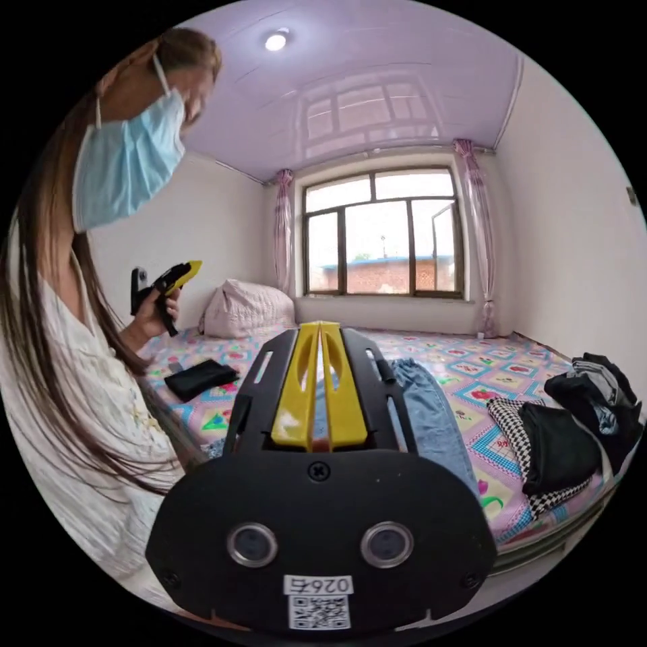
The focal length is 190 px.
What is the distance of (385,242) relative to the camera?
2.283 meters

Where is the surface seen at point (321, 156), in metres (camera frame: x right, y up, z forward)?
(-0.039, 2.514, 2.117)

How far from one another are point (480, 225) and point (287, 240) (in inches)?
98.89

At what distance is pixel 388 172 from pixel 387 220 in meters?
0.739

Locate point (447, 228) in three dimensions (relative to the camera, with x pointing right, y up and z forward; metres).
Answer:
(1.495, 1.217, 1.846)

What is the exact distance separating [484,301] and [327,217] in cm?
240.9

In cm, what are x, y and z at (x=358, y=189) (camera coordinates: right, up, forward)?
(48.5, 200.4, 230.0)

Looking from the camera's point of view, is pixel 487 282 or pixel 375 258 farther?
pixel 375 258

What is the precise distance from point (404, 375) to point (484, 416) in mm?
479

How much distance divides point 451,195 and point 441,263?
0.920 m

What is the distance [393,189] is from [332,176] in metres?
0.993

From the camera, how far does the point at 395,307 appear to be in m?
2.144

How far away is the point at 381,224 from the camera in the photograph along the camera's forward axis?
224.8 centimetres

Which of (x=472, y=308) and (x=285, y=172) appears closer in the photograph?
(x=472, y=308)

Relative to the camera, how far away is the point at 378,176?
2.099 m

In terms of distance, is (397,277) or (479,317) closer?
(479,317)

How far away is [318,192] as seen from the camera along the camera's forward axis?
8.559 feet

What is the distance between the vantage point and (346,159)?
6.804 ft

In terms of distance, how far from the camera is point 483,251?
1.425 metres

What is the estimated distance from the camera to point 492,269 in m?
1.428

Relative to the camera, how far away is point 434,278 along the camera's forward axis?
2.069m
